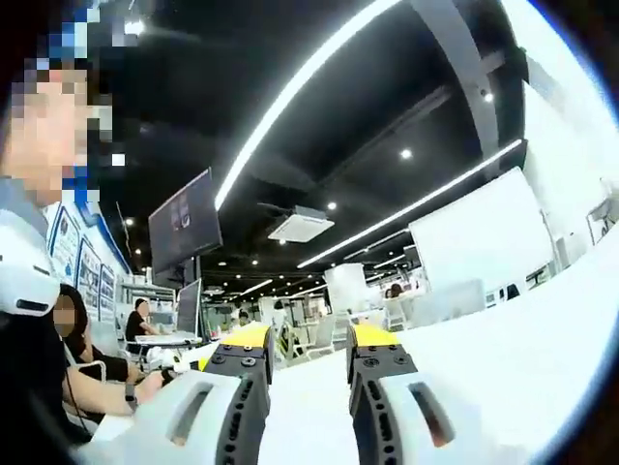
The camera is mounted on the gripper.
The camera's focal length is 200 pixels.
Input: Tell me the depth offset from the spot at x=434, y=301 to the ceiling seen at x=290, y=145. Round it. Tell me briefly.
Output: Roughly 5 feet.
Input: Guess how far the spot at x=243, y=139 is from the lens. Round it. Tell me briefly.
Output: Its depth is about 7 feet.
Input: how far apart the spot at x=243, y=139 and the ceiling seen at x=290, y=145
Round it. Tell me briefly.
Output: They're about 2 feet apart.
